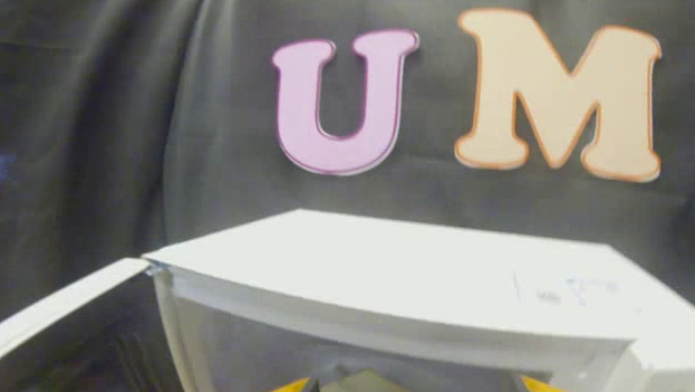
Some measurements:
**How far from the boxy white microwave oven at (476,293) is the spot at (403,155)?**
41 cm

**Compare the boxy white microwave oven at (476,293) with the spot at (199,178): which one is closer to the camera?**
the boxy white microwave oven at (476,293)

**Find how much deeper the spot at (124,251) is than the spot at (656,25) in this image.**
30 cm

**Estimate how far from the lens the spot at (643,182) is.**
44 cm

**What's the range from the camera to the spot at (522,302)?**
19 cm

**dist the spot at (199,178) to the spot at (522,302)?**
74 cm

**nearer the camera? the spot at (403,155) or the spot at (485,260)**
the spot at (485,260)

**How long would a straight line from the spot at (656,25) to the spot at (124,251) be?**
120 cm

